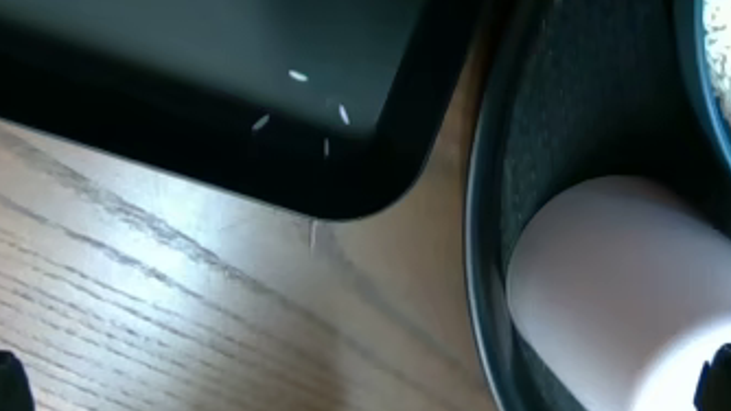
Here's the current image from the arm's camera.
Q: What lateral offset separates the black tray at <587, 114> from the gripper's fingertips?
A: 7.5 cm to the right
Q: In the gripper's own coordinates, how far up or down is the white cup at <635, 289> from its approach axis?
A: 4.9 cm down
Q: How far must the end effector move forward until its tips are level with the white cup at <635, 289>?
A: 8.1 cm
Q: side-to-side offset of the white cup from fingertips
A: 7.2 cm to the right
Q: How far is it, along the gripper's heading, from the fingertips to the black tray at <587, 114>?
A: 14.9 cm
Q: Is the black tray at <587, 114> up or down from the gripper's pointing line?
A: down
